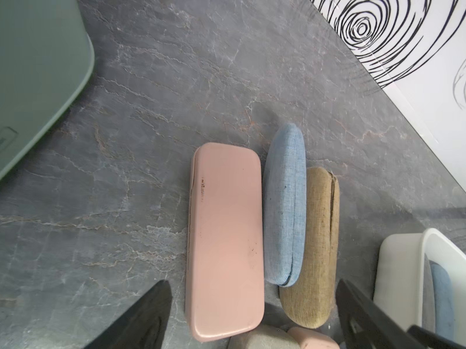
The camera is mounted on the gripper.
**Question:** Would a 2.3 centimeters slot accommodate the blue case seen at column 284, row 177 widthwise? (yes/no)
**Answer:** No.

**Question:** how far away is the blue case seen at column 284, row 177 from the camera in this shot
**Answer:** About 7.6 inches.

